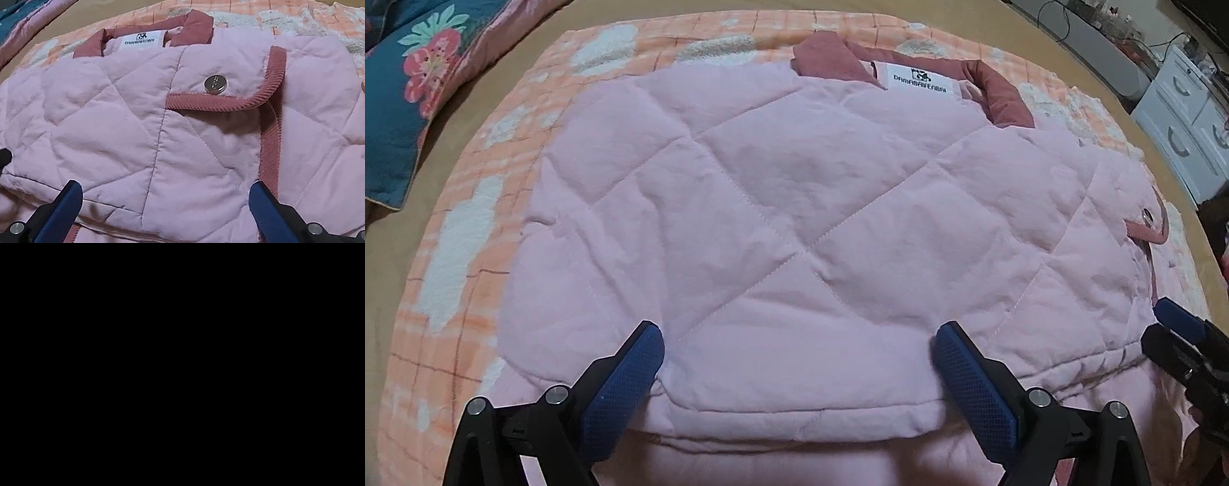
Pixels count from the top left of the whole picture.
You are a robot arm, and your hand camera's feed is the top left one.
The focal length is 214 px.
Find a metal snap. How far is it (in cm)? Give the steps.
Position in the image: (215, 83)
Edge pixels: (205, 90), (226, 79)
Span in pixels = sqrt((226 - 205)^2 + (90 - 79)^2) = 24 px
Actual span: about 1.5 cm
Depth = focal length * actual span / span in pixels = 214 * 1.5 / 24 = 13.4 cm
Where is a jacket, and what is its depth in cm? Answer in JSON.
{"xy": [133, 123], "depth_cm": 14.0}
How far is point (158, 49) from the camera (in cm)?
17.9
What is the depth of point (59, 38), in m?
0.546
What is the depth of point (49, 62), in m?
0.448
